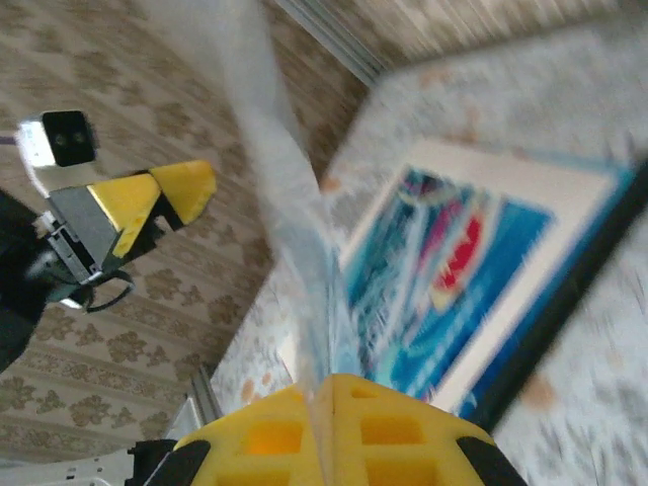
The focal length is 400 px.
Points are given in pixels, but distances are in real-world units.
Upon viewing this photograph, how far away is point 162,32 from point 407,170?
0.48 metres

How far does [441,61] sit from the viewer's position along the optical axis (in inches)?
25.88

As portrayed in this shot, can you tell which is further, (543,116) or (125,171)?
(125,171)

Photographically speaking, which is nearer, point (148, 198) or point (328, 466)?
point (328, 466)

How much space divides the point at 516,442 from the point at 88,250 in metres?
0.36

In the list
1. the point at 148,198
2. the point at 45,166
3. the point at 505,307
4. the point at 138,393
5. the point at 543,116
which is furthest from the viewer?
the point at 138,393

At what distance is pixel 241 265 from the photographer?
836mm

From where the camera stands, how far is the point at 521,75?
0.50 metres

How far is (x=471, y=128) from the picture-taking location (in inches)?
20.78

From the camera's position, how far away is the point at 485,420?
1.099 ft

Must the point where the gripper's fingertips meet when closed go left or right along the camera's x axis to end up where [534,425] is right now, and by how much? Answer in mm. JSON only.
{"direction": "right", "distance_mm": 164}

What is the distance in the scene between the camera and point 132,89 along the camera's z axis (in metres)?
0.67

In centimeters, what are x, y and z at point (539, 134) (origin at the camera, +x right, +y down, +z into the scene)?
(23.6, -12.1, 43.6)

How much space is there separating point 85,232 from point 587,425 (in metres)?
0.38

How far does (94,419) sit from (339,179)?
26.30 inches

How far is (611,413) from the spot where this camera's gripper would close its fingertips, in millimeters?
287

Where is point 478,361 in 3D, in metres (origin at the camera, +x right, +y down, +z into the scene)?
(0.142, 0.112, 0.369)

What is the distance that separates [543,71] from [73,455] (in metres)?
1.02

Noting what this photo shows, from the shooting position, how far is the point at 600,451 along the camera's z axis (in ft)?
0.90

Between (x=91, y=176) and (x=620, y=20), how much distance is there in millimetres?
553

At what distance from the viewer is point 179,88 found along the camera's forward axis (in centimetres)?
70.5

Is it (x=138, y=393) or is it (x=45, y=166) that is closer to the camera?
(x=45, y=166)

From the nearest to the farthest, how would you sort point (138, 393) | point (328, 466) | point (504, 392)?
point (328, 466), point (504, 392), point (138, 393)

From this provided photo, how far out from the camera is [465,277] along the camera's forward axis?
0.42 metres

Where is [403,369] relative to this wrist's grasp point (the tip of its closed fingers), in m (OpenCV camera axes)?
(0.083, 0.103, 0.339)

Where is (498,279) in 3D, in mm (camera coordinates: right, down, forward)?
(171, 37, 392)

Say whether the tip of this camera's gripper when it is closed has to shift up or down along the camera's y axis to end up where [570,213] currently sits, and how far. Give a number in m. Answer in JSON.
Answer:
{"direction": "up", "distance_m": 0.063}
